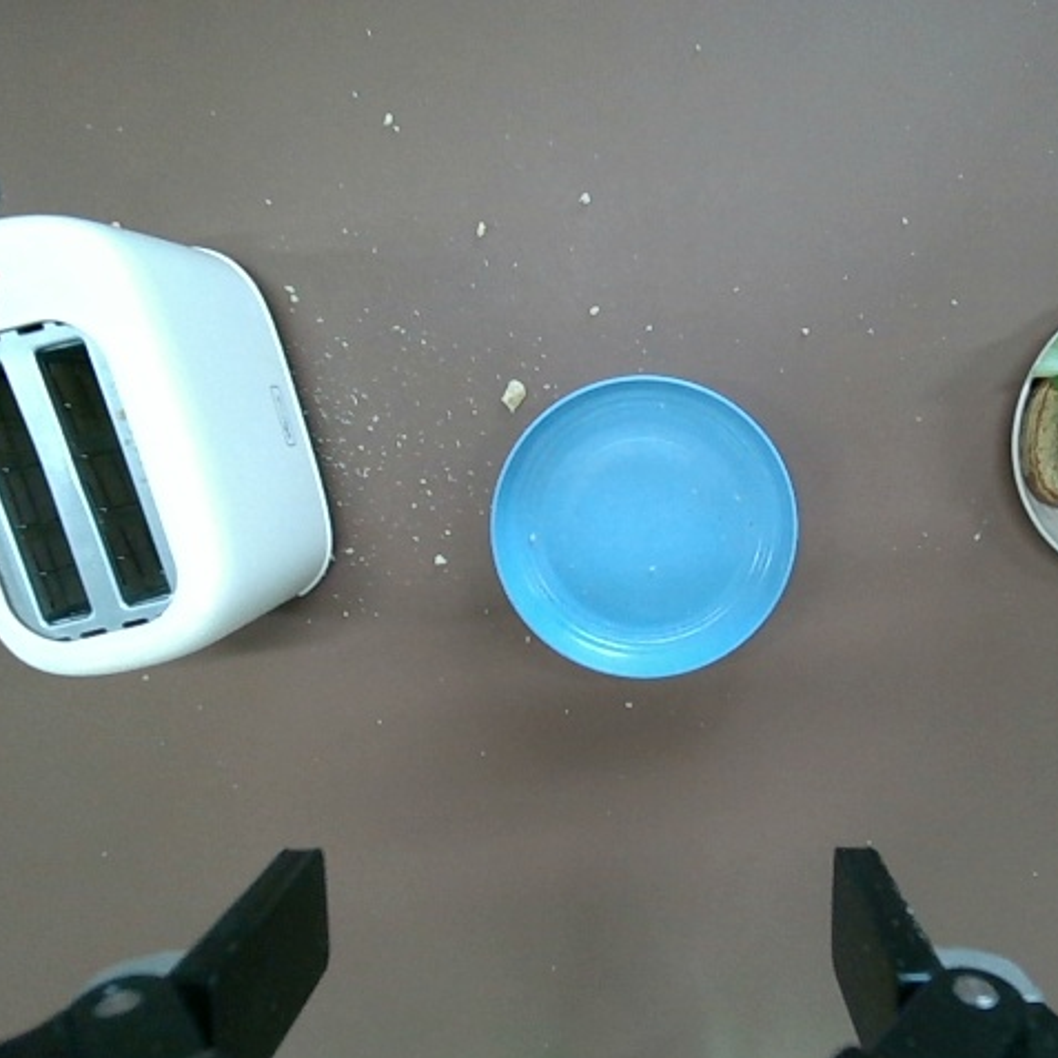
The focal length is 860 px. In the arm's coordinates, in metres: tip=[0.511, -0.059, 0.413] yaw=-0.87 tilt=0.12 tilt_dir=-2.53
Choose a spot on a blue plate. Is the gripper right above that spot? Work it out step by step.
Blue plate: at (642, 504)
Spot straight below the gripper: (627, 504)
Offset right in the picture ≈ 0.009 m
Offset up in the picture ≈ 0.000 m
Picture right, in the arm's axes = (cos(yaw), sin(yaw)) = (cos(-0.87), sin(-0.87)) = (0.645, -0.764)
Picture up, in the arm's axes = (-sin(yaw), cos(yaw)) = (0.764, 0.645)
Move = offset right · picture right + offset up · picture up = 0.009 · (0.645, -0.764) + 0.000 · (0.764, 0.645) = (0.006, -0.007) m
New position = tip + move = (0.511, -0.059) + (0.006, -0.007) = (0.517, -0.066) m
Distance to move = √(0.006² + (-0.007)²) = 0.009 m
Lined up (within 0.02 m)? 0.009 < 0.02, so yes
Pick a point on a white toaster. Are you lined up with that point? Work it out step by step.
White toaster: at (120, 455)
Spot straight below the gripper: (627, 504)
Offset right in the picture ≈ -0.252 m
Offset up in the picture ≈ 0.053 m
Picture right, in the arm's axes = (cos(yaw), sin(yaw)) = (cos(-0.87), sin(-0.87)) = (0.645, -0.764)
Picture up, in the arm's axes = (-sin(yaw), cos(yaw)) = (0.764, 0.645)
Move = offset right · picture right + offset up · picture up = -0.252 · (0.645, -0.764) + 0.053 · (0.764, 0.645) = (-0.122, 0.227) m
New position = tip + move = (0.511, -0.059) + (-0.122, 0.227) = (0.389, 0.168) m
Distance to move = √((-0.122)² + 0.227²) = 0.258 m
Lined up (within 0.02 m)? 0.258 ≥ 0.02, so no
